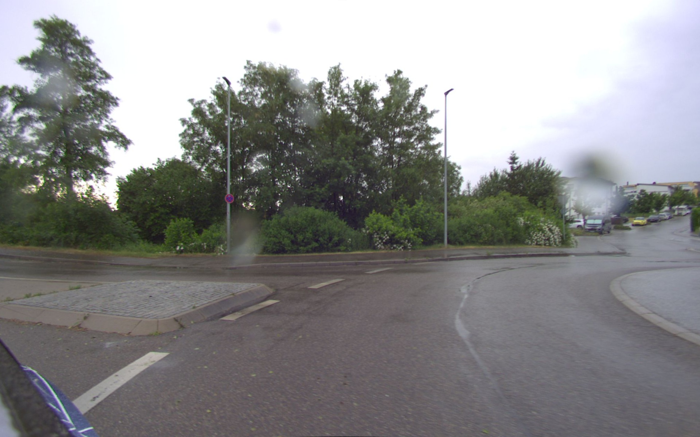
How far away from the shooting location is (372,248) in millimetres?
18127

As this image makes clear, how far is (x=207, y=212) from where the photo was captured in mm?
22754

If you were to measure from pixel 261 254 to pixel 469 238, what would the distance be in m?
11.5

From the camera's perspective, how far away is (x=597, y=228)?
4698 cm

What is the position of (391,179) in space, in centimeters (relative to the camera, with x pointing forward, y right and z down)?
(2104, 268, -213)

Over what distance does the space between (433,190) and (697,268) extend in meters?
14.8

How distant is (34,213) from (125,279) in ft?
58.2

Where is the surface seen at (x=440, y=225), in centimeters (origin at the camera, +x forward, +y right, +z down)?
(1967, 522, 46)

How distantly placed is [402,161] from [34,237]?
20923 mm

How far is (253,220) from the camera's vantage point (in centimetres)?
2251

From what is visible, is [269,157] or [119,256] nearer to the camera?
[119,256]

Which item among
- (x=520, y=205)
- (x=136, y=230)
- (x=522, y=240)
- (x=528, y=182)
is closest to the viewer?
(x=136, y=230)

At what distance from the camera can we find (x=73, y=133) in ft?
64.5

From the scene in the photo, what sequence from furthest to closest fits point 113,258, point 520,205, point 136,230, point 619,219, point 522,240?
point 619,219
point 520,205
point 522,240
point 136,230
point 113,258

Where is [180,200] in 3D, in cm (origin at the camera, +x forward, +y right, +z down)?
(2204, -993, -97)

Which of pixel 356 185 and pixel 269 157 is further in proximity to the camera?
pixel 356 185

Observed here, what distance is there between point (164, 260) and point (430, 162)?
52.8ft

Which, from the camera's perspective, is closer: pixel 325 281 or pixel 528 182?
pixel 325 281

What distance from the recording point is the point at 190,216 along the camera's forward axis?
74.1 feet

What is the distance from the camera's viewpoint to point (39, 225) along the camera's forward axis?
18848mm

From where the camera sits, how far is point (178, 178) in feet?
76.8

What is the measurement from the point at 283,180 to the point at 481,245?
37.5ft

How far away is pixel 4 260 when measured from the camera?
15.1 metres
